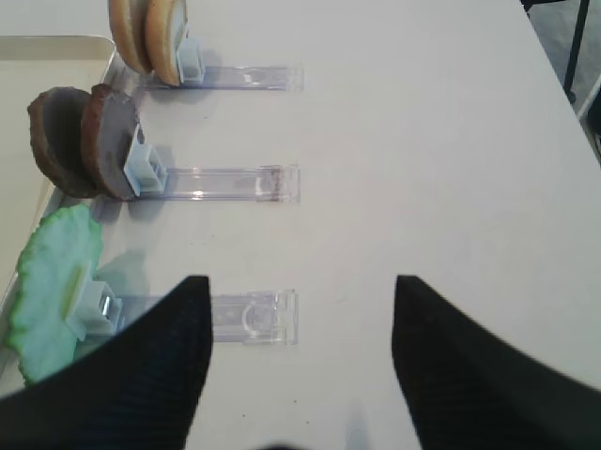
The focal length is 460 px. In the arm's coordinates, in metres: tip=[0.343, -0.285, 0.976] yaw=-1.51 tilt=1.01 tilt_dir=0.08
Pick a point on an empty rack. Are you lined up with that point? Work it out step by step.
Empty rack: at (254, 318)
Spot straight below the gripper: (308, 438)
Error right in the image ≈ -0.035 m
Error up in the image ≈ 0.071 m
Image right, in the arm's axes = (cos(yaw), sin(yaw)) = (cos(-1.51), sin(-1.51)) = (0.061, -0.998)
Image up, in the arm's axes = (-sin(yaw), cos(yaw)) = (0.998, 0.061)
Move = error right × image right + error up × image up = -0.035 × (0.061, -0.998) + 0.071 × (0.998, 0.061) = (0.069, 0.039) m
Goal = tip + move = (0.343, -0.285) + (0.069, 0.039) = (0.412, -0.246) m
Distance to move = √(0.069² + 0.039²) = 0.079 m
Lined up (within 0.02 m)? 0.079 ≥ 0.02, so no
